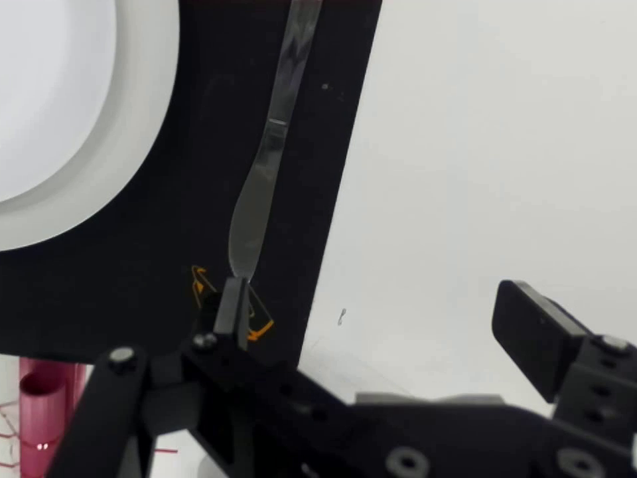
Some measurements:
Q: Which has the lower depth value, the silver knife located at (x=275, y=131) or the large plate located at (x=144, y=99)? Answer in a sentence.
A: Between the silver knife located at (x=275, y=131) and the large plate located at (x=144, y=99), the one that comes first in depth is the large plate.
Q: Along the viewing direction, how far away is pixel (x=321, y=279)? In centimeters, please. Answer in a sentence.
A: The distance between the lens and pixel (x=321, y=279) is 29.4 cm.
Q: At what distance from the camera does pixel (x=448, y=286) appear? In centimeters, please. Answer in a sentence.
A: The distance from the camera to pixel (x=448, y=286) is 30.6 cm.
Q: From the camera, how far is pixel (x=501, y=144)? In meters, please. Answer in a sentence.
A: The camera is separated from pixel (x=501, y=144) by 0.271 m.
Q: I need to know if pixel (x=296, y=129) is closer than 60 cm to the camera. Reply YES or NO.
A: YES
